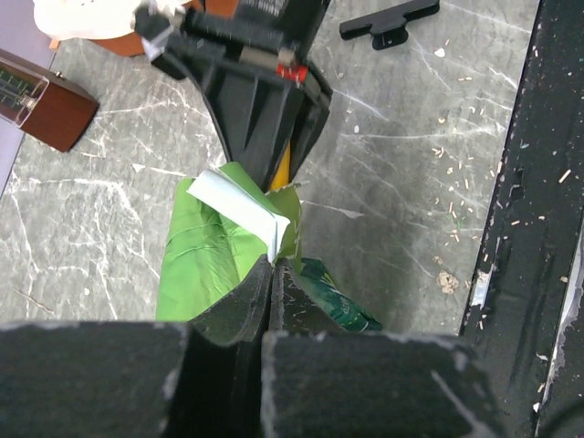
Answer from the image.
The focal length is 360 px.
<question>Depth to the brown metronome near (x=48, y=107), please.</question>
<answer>486 mm</answer>
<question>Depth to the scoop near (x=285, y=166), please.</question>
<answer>238 mm</answer>
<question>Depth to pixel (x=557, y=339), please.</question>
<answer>260 mm</answer>
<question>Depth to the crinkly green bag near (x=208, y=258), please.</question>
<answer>163 mm</answer>
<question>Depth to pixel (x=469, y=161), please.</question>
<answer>313 mm</answer>
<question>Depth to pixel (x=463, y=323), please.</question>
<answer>290 mm</answer>
